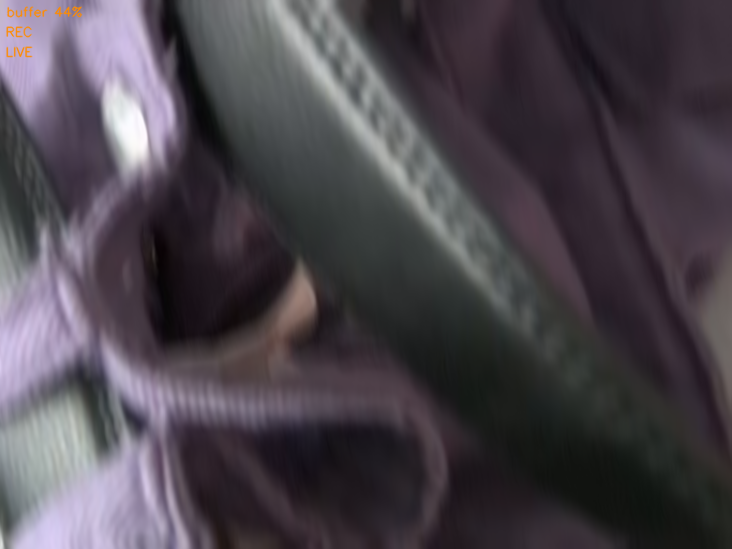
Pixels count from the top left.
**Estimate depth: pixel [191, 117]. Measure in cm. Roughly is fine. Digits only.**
9

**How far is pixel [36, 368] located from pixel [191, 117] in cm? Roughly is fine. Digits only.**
4

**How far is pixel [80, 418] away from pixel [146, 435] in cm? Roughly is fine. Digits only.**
1

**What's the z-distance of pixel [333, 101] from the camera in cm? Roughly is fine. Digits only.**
8

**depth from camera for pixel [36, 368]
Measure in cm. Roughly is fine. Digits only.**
9

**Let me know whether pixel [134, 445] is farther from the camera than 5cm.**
yes

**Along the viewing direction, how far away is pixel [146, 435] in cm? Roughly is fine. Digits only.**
9

